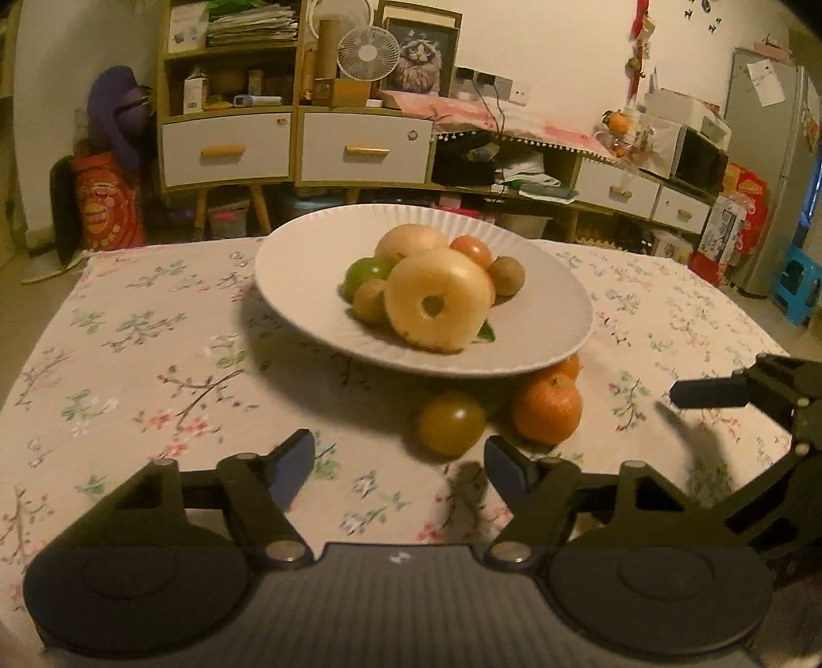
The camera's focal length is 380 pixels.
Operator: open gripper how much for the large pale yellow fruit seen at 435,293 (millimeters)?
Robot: 50 mm
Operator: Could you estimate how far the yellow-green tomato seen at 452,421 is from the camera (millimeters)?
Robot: 161 mm
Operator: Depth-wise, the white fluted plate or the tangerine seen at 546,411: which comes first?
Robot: The tangerine
